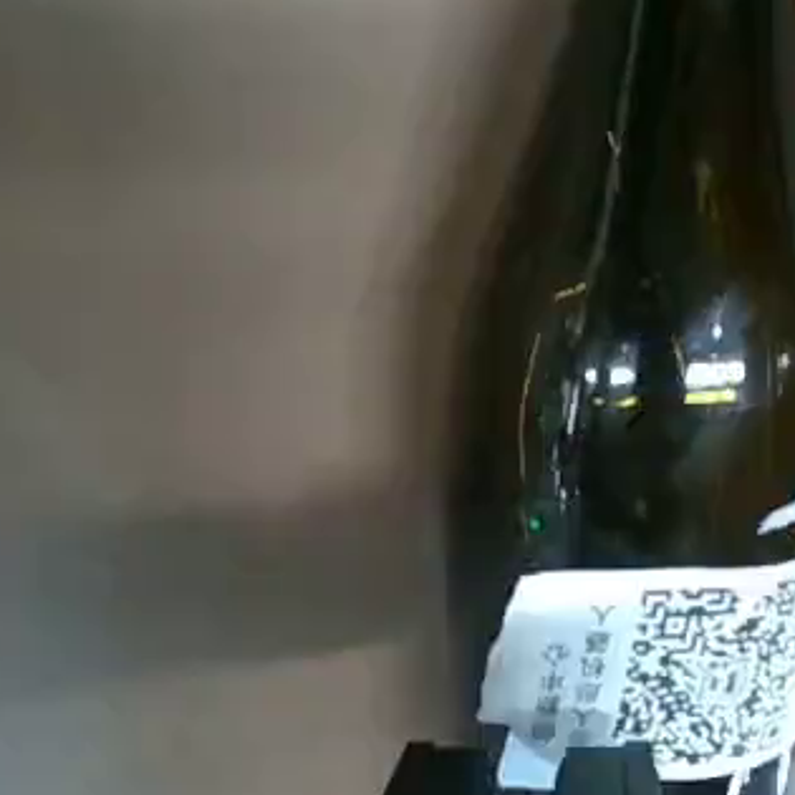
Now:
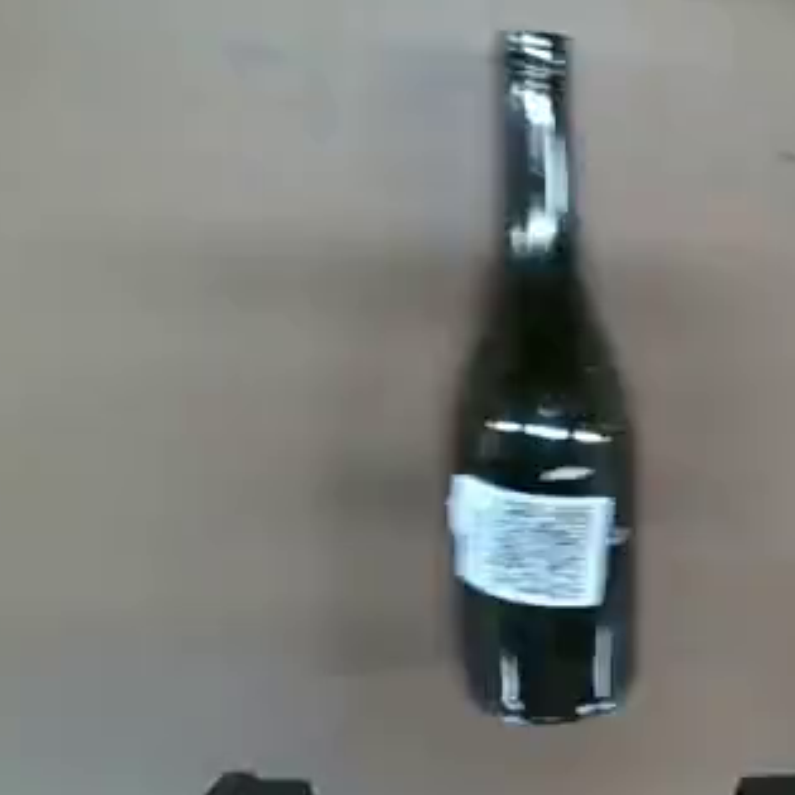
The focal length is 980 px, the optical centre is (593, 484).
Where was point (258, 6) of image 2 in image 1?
out of view
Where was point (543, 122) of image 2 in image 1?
out of view
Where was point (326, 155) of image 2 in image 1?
out of view
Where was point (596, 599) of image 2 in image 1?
out of view
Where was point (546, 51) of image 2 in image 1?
out of view
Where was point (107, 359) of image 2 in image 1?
out of view
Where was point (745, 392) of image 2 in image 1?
out of view
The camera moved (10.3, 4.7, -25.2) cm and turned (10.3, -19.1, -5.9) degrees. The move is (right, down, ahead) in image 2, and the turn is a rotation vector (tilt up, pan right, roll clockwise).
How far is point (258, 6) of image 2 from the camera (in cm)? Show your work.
Same point in image 1: out of view, so can't triangulate
Depth by eye ≈ 40.2 cm
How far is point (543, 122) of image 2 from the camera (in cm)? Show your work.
Same point in image 1: out of view, so can't triangulate
Depth by eye ≈ 38.9 cm
